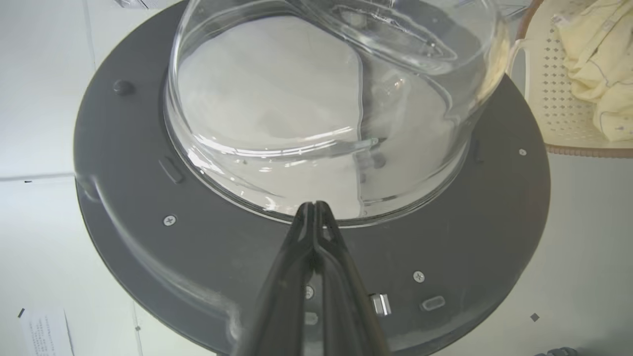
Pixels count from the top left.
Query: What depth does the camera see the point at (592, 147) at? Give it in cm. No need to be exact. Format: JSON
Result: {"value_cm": 31}
